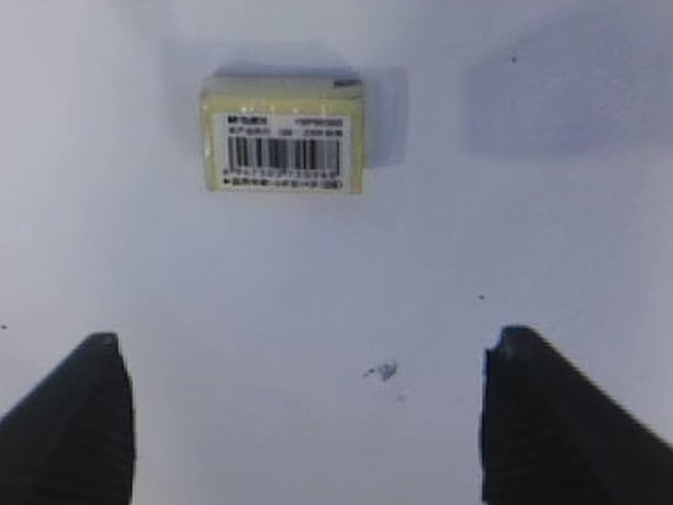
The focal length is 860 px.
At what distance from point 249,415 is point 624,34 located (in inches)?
5.15

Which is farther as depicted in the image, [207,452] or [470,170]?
[207,452]

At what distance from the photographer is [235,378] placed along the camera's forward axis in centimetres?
22.2

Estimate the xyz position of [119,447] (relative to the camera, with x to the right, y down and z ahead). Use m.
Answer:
(-0.027, 0.024, 0.112)

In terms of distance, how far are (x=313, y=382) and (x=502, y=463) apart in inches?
4.45

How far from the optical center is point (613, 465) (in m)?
0.09

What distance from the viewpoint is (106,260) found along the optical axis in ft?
0.67

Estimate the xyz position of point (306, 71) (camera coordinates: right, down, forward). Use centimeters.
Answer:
(-0.6, -3.7, 17.4)

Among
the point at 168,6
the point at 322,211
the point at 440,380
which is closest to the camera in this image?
the point at 168,6

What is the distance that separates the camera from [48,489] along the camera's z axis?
0.285 feet

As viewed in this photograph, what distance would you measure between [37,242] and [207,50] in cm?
6.6

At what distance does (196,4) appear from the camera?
16.7 centimetres

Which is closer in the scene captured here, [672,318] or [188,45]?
[188,45]

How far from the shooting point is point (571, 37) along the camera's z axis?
6.56 inches

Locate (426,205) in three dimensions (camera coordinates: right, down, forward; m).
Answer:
(0.020, -0.010, 0.190)

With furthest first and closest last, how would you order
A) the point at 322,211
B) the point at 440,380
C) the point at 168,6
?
the point at 440,380
the point at 322,211
the point at 168,6

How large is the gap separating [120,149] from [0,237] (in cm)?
4.0

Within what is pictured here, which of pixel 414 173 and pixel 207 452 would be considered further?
pixel 207 452

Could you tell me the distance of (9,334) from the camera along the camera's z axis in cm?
21.9

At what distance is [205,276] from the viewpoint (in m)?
0.20

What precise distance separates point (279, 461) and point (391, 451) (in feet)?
0.10

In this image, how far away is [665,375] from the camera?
21.2 centimetres
